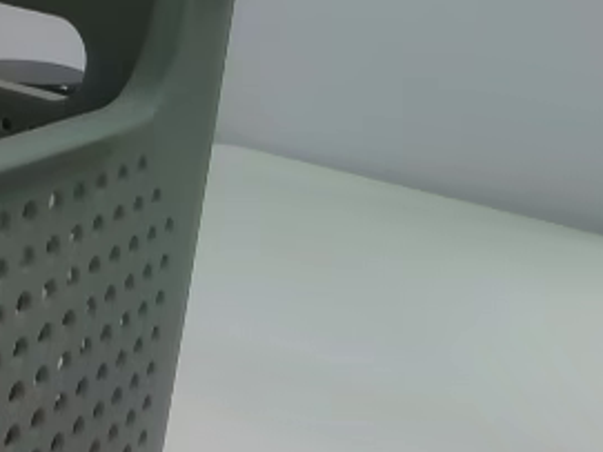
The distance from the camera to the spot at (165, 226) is 35.2 cm.
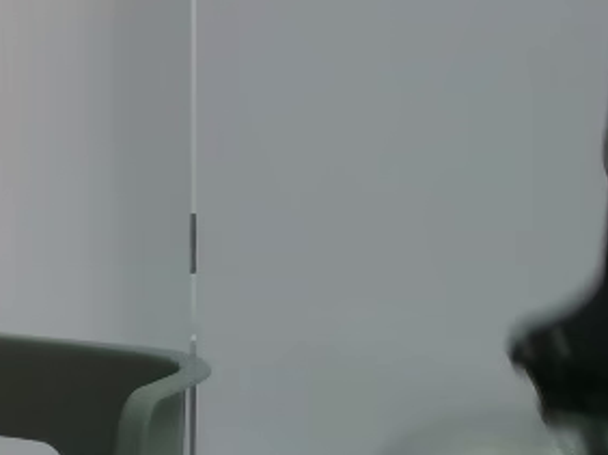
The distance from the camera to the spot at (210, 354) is 97.7 cm.
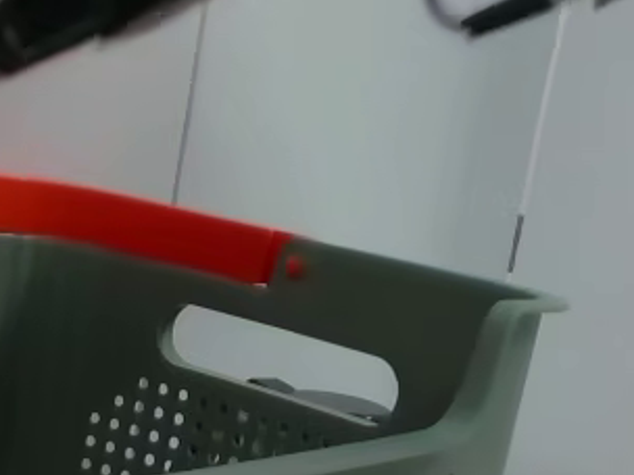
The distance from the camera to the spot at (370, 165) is 76.7 cm.
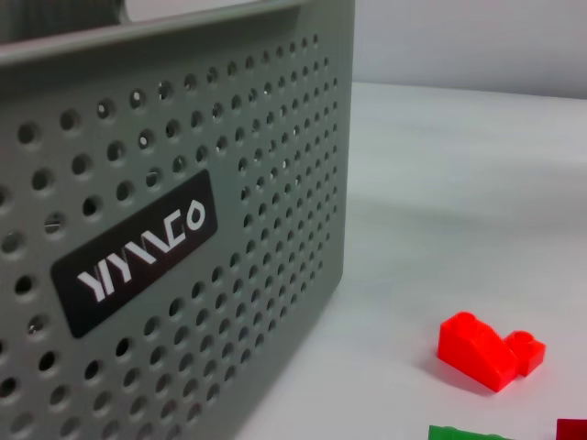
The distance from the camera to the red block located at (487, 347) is 24.4 cm.
